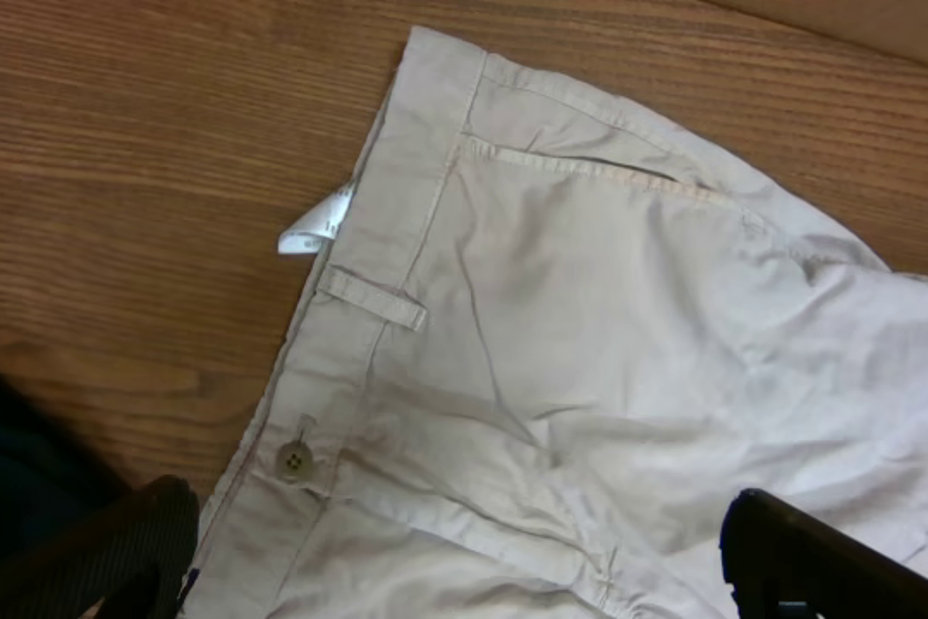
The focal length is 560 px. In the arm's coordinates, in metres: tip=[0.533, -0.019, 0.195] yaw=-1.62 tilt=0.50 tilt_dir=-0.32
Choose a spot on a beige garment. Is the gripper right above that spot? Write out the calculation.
Beige garment: pixel (605, 343)
Going straight down, the gripper lands at: (407, 383)
Error right in the image: about 0.108 m
Error up in the image: about 0.021 m
Image right, in the arm's axes = (cos(yaw), sin(yaw)) = (cos(-1.62), sin(-1.62)) = (-0.049, -0.999)
Image up, in the arm's axes = (-sin(yaw), cos(yaw)) = (0.999, -0.049)
Move = error right * image right + error up * image up = 0.108 * (-0.049, -0.999) + 0.021 * (0.999, -0.049) = (0.016, -0.109) m
Target = tip + move = (0.533, -0.019) + (0.016, -0.109) = (0.549, -0.128) m
Distance to move = sqrt(0.016^2 + (-0.109)^2) = 0.110 m
Lined up (within 0.02 m)? 0.110 >= 0.02, so no
